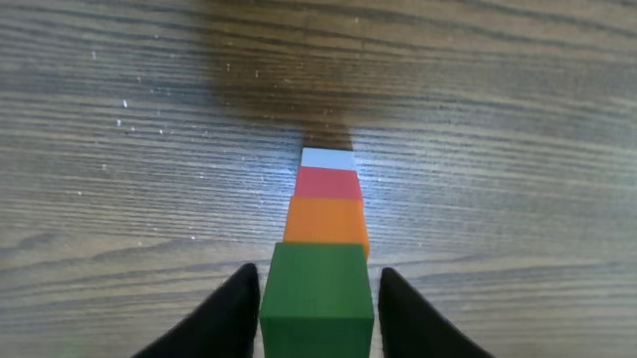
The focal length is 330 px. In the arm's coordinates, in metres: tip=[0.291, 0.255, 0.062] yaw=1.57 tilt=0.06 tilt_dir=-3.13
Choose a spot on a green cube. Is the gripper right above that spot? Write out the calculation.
Green cube: pixel (318, 283)
Going straight down, the gripper lands at: (318, 282)
Offset right in the picture ≈ 0.000 m
Offset up in the picture ≈ 0.011 m
Picture right, in the arm's axes = (cos(yaw), sin(yaw)) = (cos(1.57), sin(1.57)) = (0.001, 1.000)
Picture up, in the arm's axes = (-sin(yaw), cos(yaw)) = (-1.000, 0.001)
Move = offset right × picture right + offset up × picture up = 0.000 × (0.001, 1.000) + 0.011 × (-1.000, 0.001) = (-0.011, 0.000) m
Goal = tip + move = (0.291, 0.255) + (-0.011, 0.000) = (0.280, 0.255) m
Distance to move = √((-0.011)² + 0.000²) = 0.011 m
Lined up (within 0.02 m)? 0.011 < 0.02, so yes
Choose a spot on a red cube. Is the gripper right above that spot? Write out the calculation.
Red cube: pixel (326, 183)
Going straight down, the gripper lands at: (318, 282)
Offset right in the picture ≈ 0.002 m
Offset up in the picture ≈ 0.015 m
Picture right, in the arm's axes = (cos(yaw), sin(yaw)) = (cos(1.57), sin(1.57)) = (0.001, 1.000)
Picture up, in the arm's axes = (-sin(yaw), cos(yaw)) = (-1.000, 0.001)
Move = offset right × picture right + offset up × picture up = 0.002 × (0.001, 1.000) + 0.015 × (-1.000, 0.001) = (-0.015, 0.002) m
Goal = tip + move = (0.291, 0.255) + (-0.015, 0.002) = (0.276, 0.257) m
Distance to move = √((-0.015)² + 0.002²) = 0.015 m
Lined up (within 0.02 m)? 0.015 < 0.02, so yes
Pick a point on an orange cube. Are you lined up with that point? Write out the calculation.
Orange cube: pixel (325, 221)
Going straight down, the gripper lands at: (318, 282)
Offset right in the picture ≈ 0.002 m
Offset up in the picture ≈ 0.013 m
Picture right, in the arm's axes = (cos(yaw), sin(yaw)) = (cos(1.57), sin(1.57)) = (0.001, 1.000)
Picture up, in the arm's axes = (-sin(yaw), cos(yaw)) = (-1.000, 0.001)
Move = offset right × picture right + offset up × picture up = 0.002 × (0.001, 1.000) + 0.013 × (-1.000, 0.001) = (-0.013, 0.002) m
Goal = tip + move = (0.291, 0.255) + (-0.013, 0.002) = (0.278, 0.257) m
Distance to move = √((-0.013)² + 0.002²) = 0.013 m
Lined up (within 0.02 m)? 0.013 < 0.02, so yes
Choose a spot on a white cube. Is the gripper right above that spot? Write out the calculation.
White cube: pixel (326, 158)
Going straight down, the gripper lands at: (318, 282)
Offset right in the picture ≈ 0.003 m
Offset up in the picture ≈ 0.015 m
Picture right, in the arm's axes = (cos(yaw), sin(yaw)) = (cos(1.57), sin(1.57)) = (0.001, 1.000)
Picture up, in the arm's axes = (-sin(yaw), cos(yaw)) = (-1.000, 0.001)
Move = offset right × picture right + offset up × picture up = 0.003 × (0.001, 1.000) + 0.015 × (-1.000, 0.001) = (-0.015, 0.003) m
Goal = tip + move = (0.291, 0.255) + (-0.015, 0.003) = (0.276, 0.258) m
Distance to move = √((-0.015)² + 0.003²) = 0.015 m
Lined up (within 0.02 m)? 0.015 < 0.02, so yes
